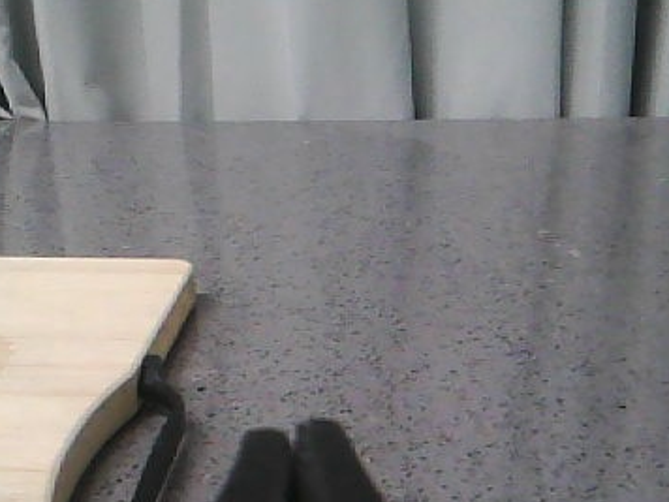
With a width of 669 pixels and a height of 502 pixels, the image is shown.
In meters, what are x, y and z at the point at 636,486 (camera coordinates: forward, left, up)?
(0.280, -0.090, -0.070)

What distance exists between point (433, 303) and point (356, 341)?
50 mm

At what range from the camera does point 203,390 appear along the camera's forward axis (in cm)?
33.4

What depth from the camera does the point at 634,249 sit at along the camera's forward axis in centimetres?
45.7

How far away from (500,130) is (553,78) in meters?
0.067

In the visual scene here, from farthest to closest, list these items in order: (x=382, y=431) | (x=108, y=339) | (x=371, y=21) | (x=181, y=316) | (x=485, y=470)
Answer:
(x=371, y=21) → (x=181, y=316) → (x=108, y=339) → (x=382, y=431) → (x=485, y=470)

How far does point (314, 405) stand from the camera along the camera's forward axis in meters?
0.324

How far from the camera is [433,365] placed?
13.76 inches

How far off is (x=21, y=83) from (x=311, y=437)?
0.673 m

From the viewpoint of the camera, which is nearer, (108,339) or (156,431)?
(156,431)

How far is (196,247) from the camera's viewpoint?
469 millimetres

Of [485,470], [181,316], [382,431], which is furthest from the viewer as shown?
[181,316]

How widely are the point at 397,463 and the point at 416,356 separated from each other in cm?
7.1

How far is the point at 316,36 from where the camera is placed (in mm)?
695

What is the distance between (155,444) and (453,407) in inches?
4.17

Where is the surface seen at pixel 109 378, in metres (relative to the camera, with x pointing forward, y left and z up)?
(0.305, 0.075, -0.043)

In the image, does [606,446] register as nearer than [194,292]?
Yes

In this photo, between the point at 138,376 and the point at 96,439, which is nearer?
the point at 96,439

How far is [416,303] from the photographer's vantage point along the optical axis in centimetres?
40.2

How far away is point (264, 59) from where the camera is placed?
72.3 cm

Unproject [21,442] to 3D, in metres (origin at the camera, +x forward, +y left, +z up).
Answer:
(0.271, 0.093, -0.057)

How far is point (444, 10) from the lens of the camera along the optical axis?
0.702 meters

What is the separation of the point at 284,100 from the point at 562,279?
36.2 centimetres
